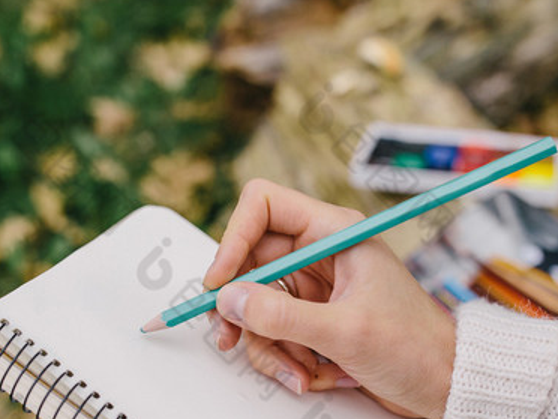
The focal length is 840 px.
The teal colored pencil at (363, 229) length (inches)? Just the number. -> 7.2
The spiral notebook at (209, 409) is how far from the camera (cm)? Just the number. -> 33.7
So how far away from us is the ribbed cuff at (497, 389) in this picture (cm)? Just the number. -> 33.2
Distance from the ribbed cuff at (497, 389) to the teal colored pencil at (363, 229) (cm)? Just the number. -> 8.3
